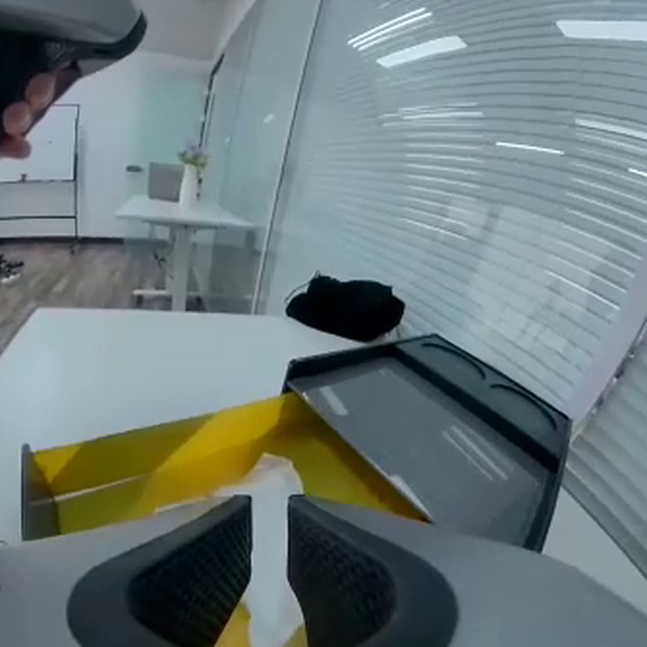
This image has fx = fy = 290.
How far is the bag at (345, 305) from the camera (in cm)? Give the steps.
Real span ≈ 18.8 cm
Edges: (297, 294), (400, 319)
Apparent span = √((400 − 297)² + (319 − 294)²) = 106 px
Distance from the camera = focal length × real span ÷ apparent span = 290 × 18.8 ÷ 106 = 51.4 cm
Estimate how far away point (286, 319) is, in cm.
49.2
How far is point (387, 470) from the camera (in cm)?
17.9
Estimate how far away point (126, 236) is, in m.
3.379
